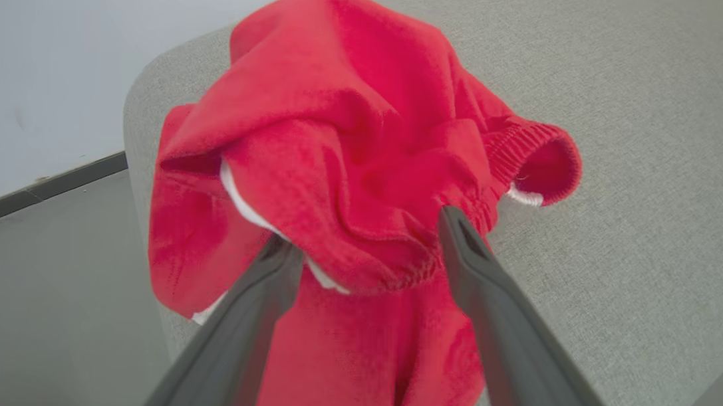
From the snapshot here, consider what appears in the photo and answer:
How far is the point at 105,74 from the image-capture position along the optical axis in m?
0.524

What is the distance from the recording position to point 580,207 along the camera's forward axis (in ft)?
0.826

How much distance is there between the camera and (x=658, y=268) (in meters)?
0.230

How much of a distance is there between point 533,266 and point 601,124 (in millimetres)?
149

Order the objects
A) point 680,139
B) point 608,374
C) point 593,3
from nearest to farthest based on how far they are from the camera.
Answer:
point 608,374 < point 680,139 < point 593,3

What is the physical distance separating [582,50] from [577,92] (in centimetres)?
5.5

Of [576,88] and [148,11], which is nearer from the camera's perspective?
[576,88]

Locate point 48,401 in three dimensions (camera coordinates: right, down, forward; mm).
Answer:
(-469, 294, 443)

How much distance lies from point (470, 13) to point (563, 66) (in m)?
0.102

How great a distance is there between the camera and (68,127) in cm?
52.9

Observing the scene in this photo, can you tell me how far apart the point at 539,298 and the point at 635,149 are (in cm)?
16.1

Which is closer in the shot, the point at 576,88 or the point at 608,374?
the point at 608,374

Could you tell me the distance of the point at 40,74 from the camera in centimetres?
48.2

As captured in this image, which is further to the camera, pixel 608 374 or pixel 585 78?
pixel 585 78

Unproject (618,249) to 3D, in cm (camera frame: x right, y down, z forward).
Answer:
(18.8, 3.4, 23.7)

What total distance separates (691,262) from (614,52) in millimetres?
209

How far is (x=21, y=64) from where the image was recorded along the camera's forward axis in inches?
18.38

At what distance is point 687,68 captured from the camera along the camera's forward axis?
0.319 meters

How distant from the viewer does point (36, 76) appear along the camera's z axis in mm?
482

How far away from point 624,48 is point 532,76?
109 mm

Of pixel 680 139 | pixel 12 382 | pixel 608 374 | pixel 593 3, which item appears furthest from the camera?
pixel 12 382

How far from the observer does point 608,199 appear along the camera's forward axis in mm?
255

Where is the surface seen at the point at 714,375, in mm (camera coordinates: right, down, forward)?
(223, 108, 191)
